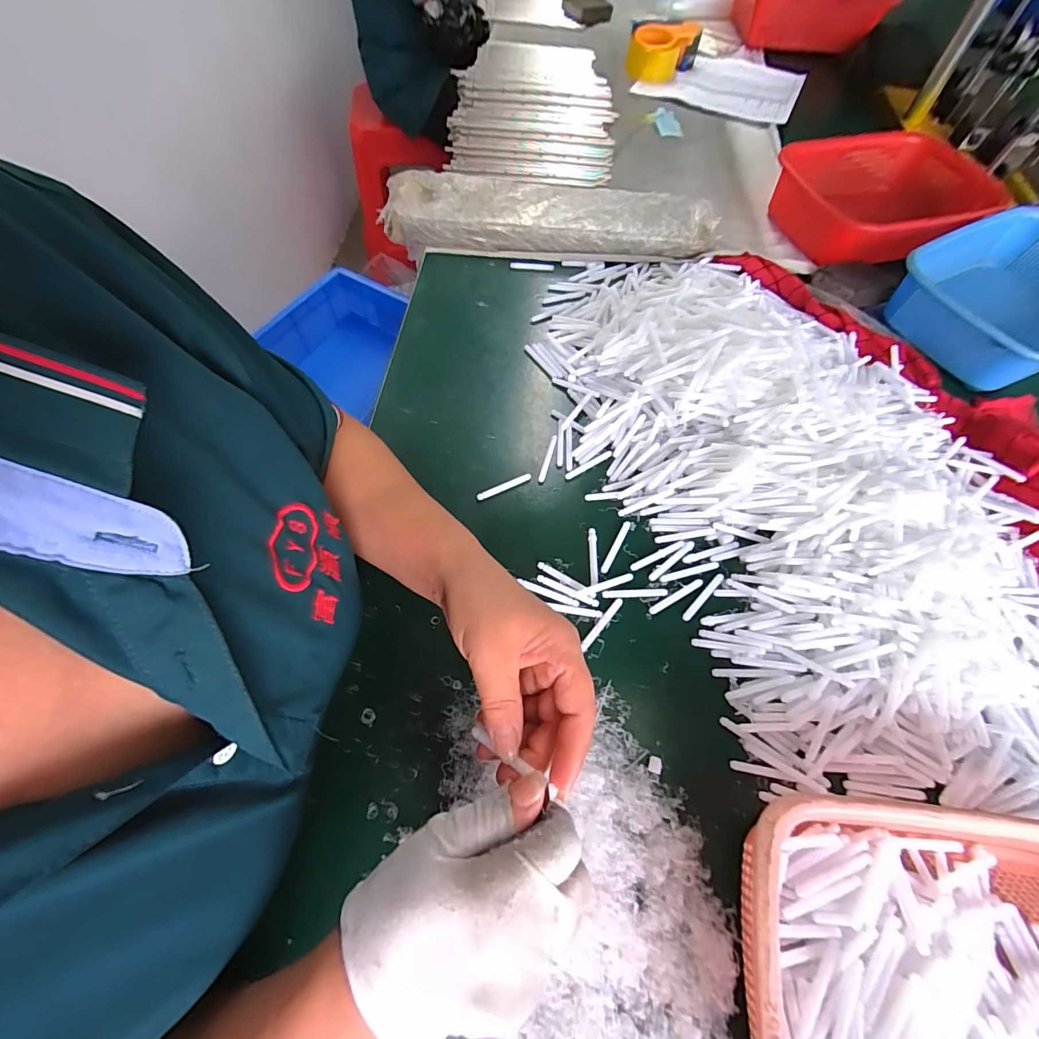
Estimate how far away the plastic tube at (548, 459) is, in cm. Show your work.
Opposite edges: (556, 435), (539, 484)
Actual size ≈ 5.4 cm
Apparent size = sqrt((556 - 539)^2 + (484 - 435)^2) = 52 px
Focal length ≈ 440 px
Distance = focal length * actual size / apparent size = 440 * 5.4 / 52 = 45.7 cm
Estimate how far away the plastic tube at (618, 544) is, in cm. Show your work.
Opposite edges: (629, 521), (601, 573)
Actual size ≈ 5.7 cm
Apparent size = sqrt((629 - 601)^2 + (573 - 521)^2) = 59 px
Distance = focal length * actual size / apparent size = 440 * 5.7 / 59 = 42.5 cm
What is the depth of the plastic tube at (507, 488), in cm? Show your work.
Opposite edges: (476, 499), (531, 476)
Actual size ≈ 6.0 cm
Apparent size = sqrt((531 - 476)^2 + (499 - 476)^2) = 60 px
Distance = focal length * actual size / apparent size = 440 * 6.0 / 60 = 44.0 cm
